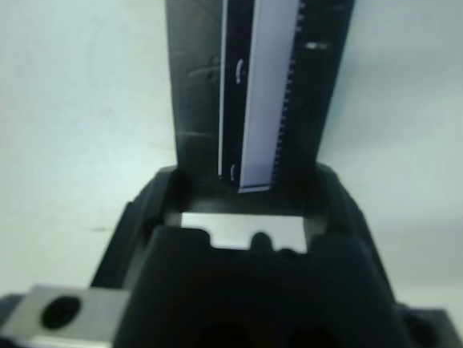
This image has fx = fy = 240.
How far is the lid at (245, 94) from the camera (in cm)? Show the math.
Physical size ≈ 5.4 cm
Opposite edges: (172, 94), (332, 94)
Size in pixels = 332 - 172 = 160 px
Distance from the camera = focal length * physical size / size in pixels = 240 * 5.4 / 160 = 8.1 cm
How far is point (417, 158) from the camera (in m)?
0.119
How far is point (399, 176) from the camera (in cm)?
12.4
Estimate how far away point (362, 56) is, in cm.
9.2
